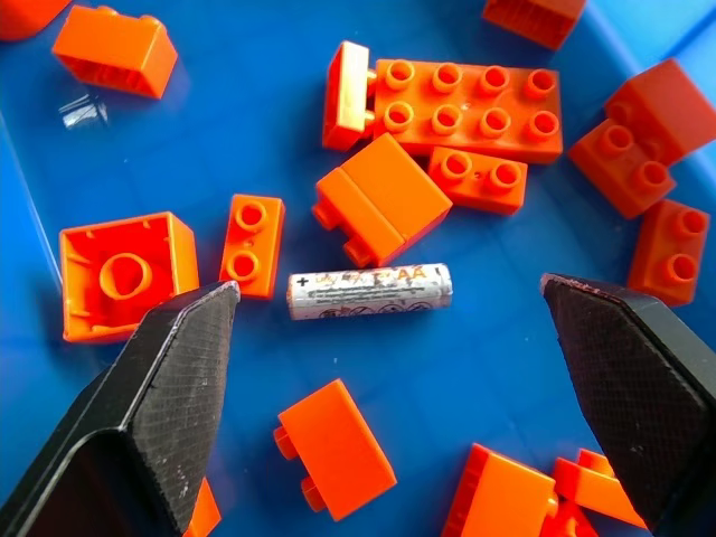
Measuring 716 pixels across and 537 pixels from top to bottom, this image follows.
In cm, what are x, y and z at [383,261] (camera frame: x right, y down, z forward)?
(0.9, -0.2, 13.4)

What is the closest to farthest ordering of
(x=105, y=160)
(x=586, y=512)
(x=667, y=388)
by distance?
(x=667, y=388) < (x=586, y=512) < (x=105, y=160)

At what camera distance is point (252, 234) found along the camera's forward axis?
13.6 centimetres

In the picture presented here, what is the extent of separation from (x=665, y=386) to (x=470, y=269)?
0.085 metres

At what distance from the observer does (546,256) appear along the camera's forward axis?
0.486ft

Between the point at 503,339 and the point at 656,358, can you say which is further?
the point at 503,339

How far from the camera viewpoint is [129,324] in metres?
0.124

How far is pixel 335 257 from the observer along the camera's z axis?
5.72 inches

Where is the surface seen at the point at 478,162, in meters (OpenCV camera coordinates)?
(0.041, -0.034, 0.143)

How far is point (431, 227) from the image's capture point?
0.143 m

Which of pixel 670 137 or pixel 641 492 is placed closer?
pixel 641 492

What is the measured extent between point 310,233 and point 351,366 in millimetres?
45

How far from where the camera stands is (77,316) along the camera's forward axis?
0.400ft

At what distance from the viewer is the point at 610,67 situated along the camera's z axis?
0.164 metres

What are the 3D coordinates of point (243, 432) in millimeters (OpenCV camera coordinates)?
(-33, 50, 133)

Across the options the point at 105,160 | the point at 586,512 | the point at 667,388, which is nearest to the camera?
the point at 667,388

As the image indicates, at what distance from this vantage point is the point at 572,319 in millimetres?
91

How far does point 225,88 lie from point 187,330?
11.7 centimetres

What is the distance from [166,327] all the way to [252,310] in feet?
0.229

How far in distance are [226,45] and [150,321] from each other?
0.131 meters

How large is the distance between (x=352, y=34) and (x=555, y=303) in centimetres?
12.7

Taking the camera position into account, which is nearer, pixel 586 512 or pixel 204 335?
pixel 204 335

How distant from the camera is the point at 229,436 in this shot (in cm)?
13.2
